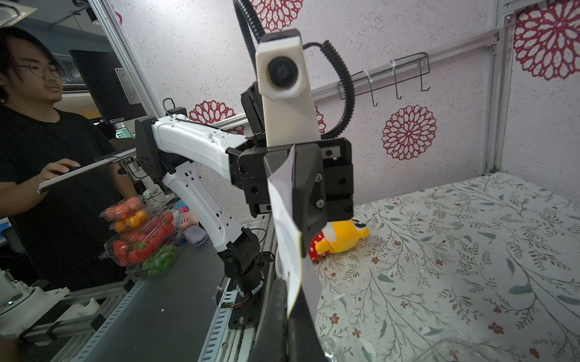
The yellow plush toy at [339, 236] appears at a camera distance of twenty inches.
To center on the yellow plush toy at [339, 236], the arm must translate right.
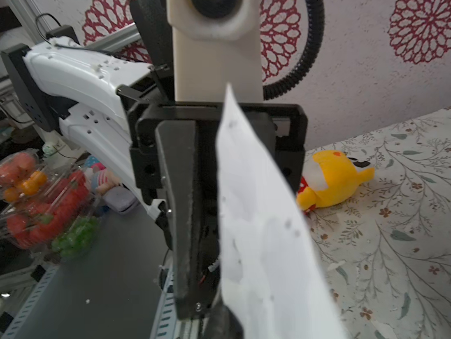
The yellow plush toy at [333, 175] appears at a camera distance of eighteen inches.
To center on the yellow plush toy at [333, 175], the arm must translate right.
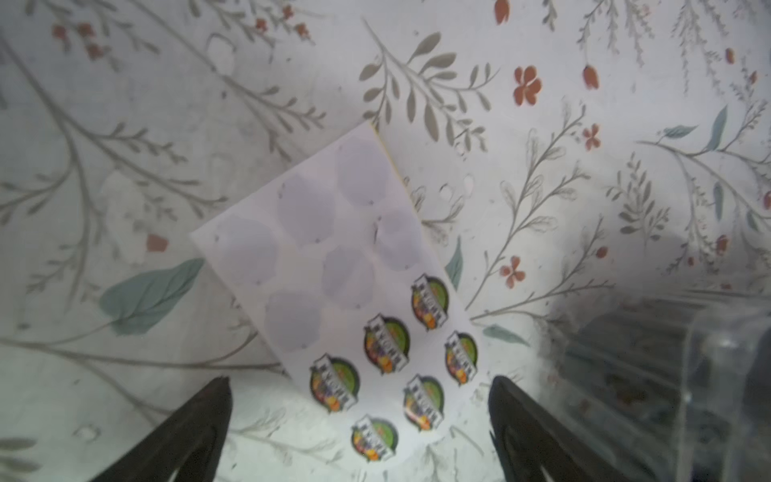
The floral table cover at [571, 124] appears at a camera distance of five inches.
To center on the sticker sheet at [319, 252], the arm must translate left.
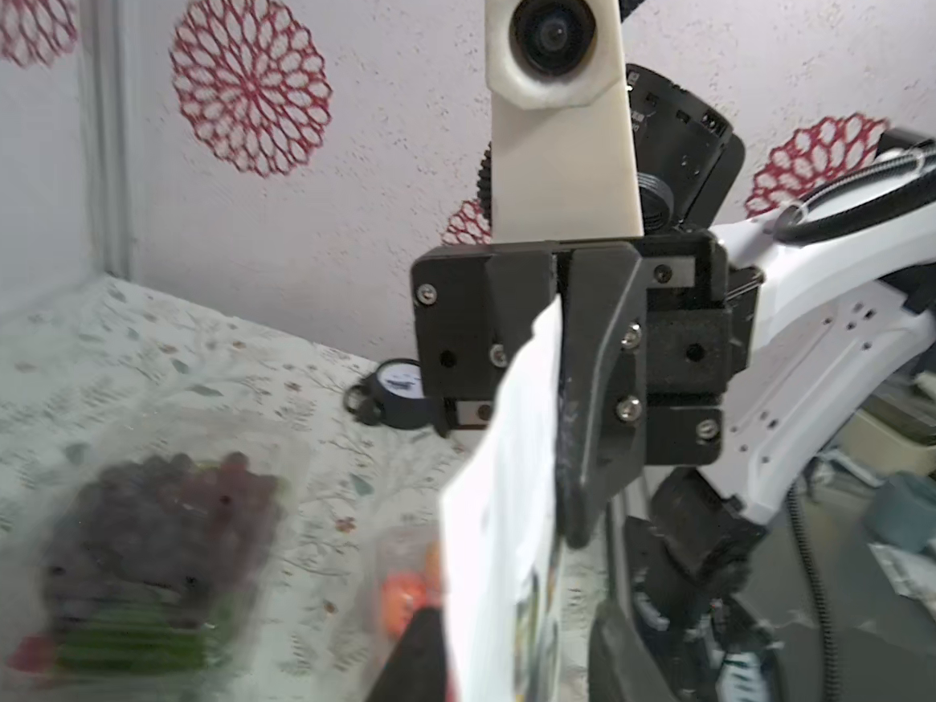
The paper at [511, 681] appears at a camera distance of three inches.
